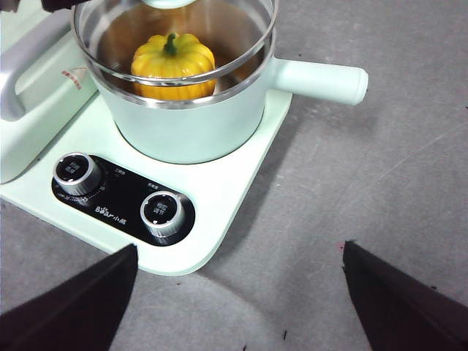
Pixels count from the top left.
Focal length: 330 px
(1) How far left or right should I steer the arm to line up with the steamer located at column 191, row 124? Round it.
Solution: 4 centimetres to the left.
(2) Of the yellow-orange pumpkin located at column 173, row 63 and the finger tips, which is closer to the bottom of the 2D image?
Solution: The finger tips.
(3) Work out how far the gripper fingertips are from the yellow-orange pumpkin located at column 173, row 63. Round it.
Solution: Around 23 centimetres.
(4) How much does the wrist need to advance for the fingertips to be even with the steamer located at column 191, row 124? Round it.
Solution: Around 15 centimetres.
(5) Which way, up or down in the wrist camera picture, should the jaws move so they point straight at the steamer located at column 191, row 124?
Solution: Up.
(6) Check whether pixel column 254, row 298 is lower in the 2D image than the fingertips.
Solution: Yes.
